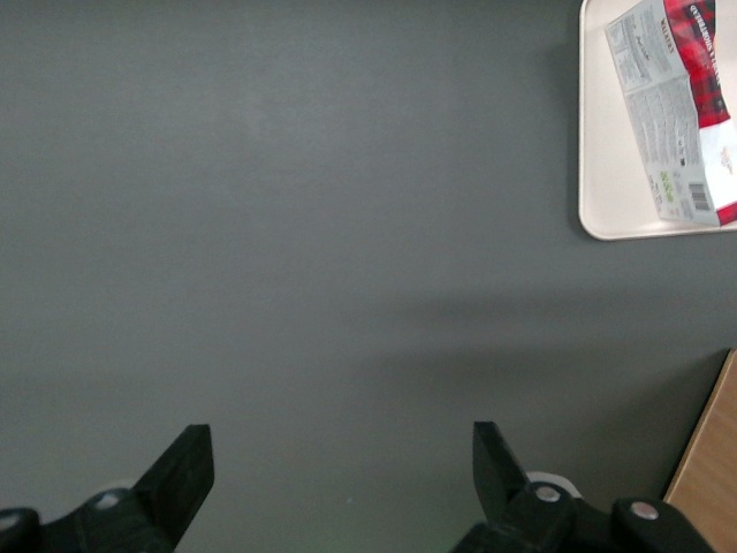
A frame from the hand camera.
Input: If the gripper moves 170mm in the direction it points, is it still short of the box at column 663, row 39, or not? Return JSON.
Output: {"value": true}
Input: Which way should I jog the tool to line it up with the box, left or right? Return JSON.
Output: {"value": "right"}
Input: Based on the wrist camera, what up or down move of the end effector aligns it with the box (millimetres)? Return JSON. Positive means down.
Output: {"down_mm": -223}
